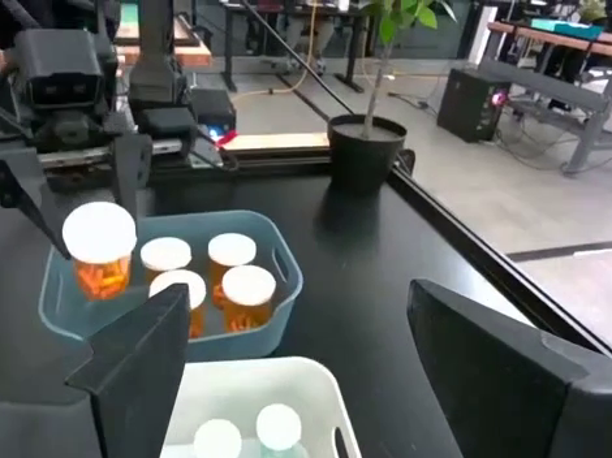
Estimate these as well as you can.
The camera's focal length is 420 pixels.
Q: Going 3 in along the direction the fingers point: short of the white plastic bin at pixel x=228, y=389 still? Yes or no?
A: Yes.
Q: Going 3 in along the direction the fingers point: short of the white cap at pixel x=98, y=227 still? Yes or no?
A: Yes.
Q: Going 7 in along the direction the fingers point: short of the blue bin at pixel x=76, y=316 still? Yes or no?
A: Yes.
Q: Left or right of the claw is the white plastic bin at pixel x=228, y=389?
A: left
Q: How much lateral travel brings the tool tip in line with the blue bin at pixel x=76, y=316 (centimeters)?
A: 18.8 to the left
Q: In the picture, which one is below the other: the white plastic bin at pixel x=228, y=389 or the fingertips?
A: The white plastic bin at pixel x=228, y=389.
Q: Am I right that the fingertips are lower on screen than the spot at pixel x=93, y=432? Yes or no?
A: No.
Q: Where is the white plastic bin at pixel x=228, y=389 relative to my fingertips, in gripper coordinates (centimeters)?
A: 3.8 to the left / 14.4 down / 13.0 forward
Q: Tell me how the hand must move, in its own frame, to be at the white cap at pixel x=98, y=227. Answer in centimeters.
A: 12.2 to the left / 3.9 down / 16.1 forward
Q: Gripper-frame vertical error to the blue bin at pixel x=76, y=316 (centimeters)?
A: 15.5 down
